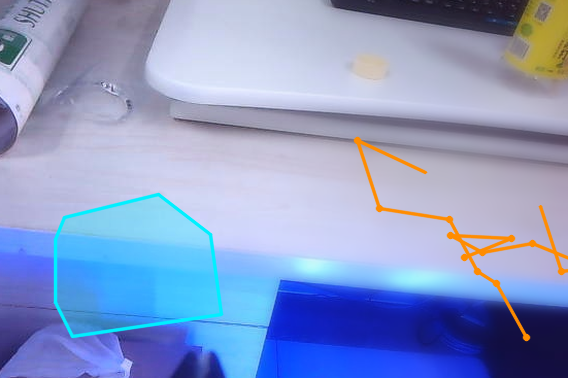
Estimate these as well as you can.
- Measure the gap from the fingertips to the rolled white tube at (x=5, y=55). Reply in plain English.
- Around 14.4 in, I'd say.
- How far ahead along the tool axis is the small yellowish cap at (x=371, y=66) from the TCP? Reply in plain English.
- 15.6 in more.
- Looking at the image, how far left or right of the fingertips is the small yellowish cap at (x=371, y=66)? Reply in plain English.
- Looks like 5.0 in to the right.
